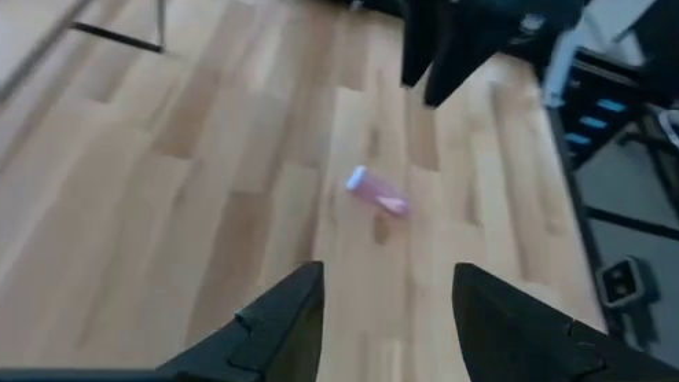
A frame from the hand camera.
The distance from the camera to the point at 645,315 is 0.426 metres.
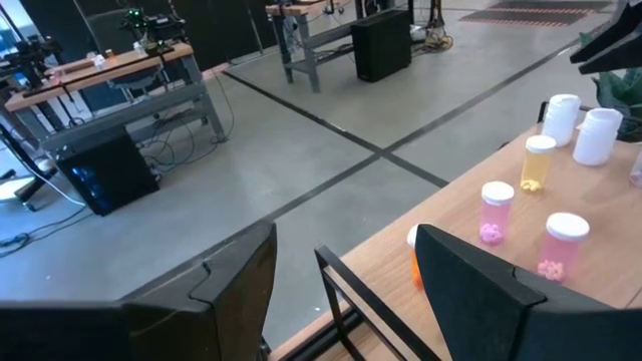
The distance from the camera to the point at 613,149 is 0.394 metres.
